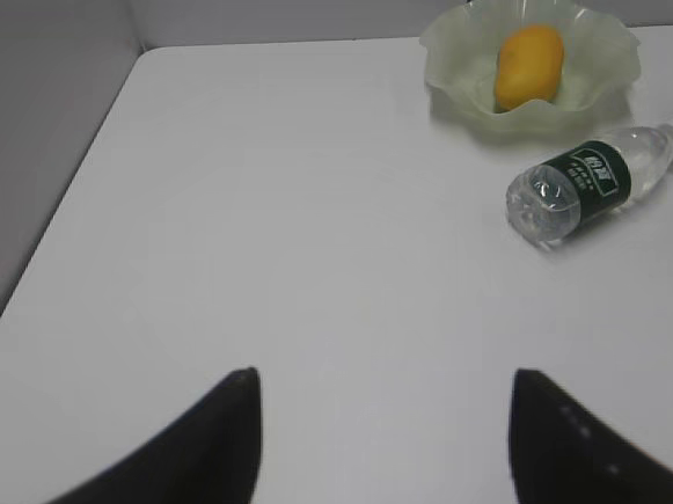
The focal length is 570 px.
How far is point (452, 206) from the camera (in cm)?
48.6
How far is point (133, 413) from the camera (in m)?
0.372
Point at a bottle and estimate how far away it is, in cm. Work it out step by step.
Location: (611, 170)
Opposite edges: (585, 142), (617, 205)
Size in the image = √((617 - 585)² + (205 - 142)²) = 71 px
Physical size ≈ 5.4 cm
Distance from the camera = focal length × physical size / size in the image = 570 × 5.4 / 71 = 43.4 cm
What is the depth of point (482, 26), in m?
0.617
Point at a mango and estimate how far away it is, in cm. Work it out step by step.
Location: (531, 55)
Opposite edges: (498, 63), (560, 72)
Size in the image = √((560 - 498)² + (72 - 63)²) = 63 px
Physical size ≈ 5.9 cm
Distance from the camera = focal length × physical size / size in the image = 570 × 5.9 / 63 = 53.4 cm
